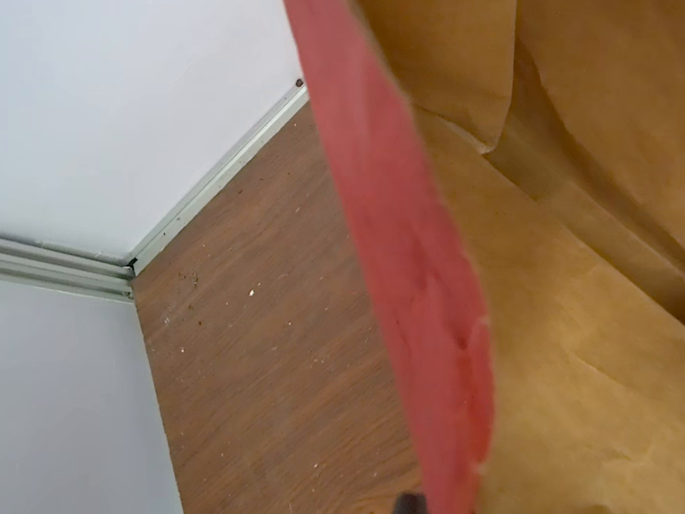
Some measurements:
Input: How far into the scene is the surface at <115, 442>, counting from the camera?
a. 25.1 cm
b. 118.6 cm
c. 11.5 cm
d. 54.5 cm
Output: d
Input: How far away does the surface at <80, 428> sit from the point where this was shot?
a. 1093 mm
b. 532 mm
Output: b
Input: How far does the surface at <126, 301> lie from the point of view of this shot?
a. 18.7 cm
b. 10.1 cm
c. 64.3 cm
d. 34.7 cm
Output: c
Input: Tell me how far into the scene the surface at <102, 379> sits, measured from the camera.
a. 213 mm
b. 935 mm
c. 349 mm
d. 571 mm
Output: d
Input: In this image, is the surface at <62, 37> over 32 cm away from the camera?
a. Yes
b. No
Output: a
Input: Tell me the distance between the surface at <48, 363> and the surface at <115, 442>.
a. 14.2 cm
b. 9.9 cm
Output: b
